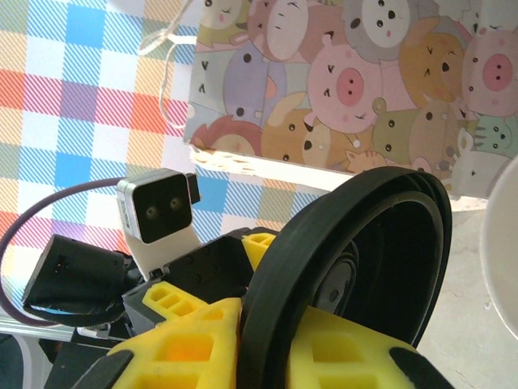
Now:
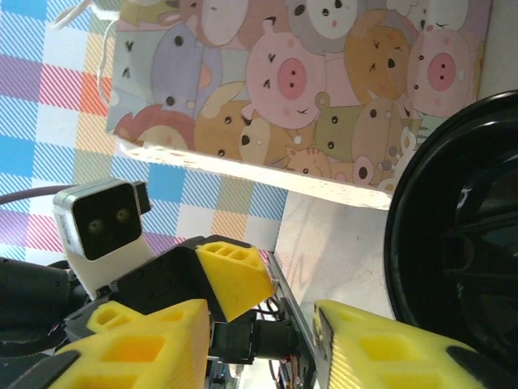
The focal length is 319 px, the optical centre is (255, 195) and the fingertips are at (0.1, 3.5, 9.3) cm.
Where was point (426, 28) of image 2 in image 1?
[480, 31]
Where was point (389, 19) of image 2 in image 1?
[442, 25]
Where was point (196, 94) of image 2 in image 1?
[263, 105]
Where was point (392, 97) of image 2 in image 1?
[448, 100]
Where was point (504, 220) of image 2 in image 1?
out of view
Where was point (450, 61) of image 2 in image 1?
[506, 61]
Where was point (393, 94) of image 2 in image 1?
[448, 96]
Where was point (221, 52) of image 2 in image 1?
[285, 66]
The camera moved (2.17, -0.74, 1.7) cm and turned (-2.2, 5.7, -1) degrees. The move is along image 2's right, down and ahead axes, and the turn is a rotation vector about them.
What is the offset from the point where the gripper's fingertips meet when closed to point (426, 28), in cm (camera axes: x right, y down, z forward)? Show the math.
Match in image 1: (480, 31)
Lens distortion: small
Without the rotation = (480, 31) rotated by (2.2, -5.7, 1) degrees = (442, 30)
Shift in x = 442 - 426 = 16 px
Pixels from centre = 442 - 255 = 187 px
Depth = (focal length * move right - pixels from centre * move ahead) / shift = (319 * 2.17 - 187 * 1.7) / 16 = (692.23 - 317.9) / 16 = 374.33 / 16 = 23.4 cm
Right of the camera: about 12.8 cm
Down from the camera: about -12.4 cm
Offset = (right, down, depth) - fingertips = (12.8, -12.4, 23.4) - (0.1, 3.5, 9.3) = (12.7, -15.9, 14.1) cm
Would closing now pinch that exact spot? no
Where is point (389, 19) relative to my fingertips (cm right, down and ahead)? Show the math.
Match in image 1: (442, 25)
Lens distortion: small
Without the rotation = (442, 25) rotated by (2.2, -5.7, 1) degrees = (408, 21)
Shift in x = 408 - 389 = 19 px
Pixels from centre = 408 - 255 = 153 px
Depth = (focal length * move right - pixels from centre * move ahead) / shift = (319 * 2.17 - 153 * 1.7) / 19 = (692.23 - 260.1) / 19 = 432.13 / 19 = 22.7 cm
Right of the camera: about 9.7 cm
Down from the camera: about -12.6 cm
Offset = (right, down, depth) - fingertips = (9.7, -12.6, 22.7) - (0.1, 3.5, 9.3) = (9.6, -16.1, 13.4) cm
Would closing now pinch that exact spot? no
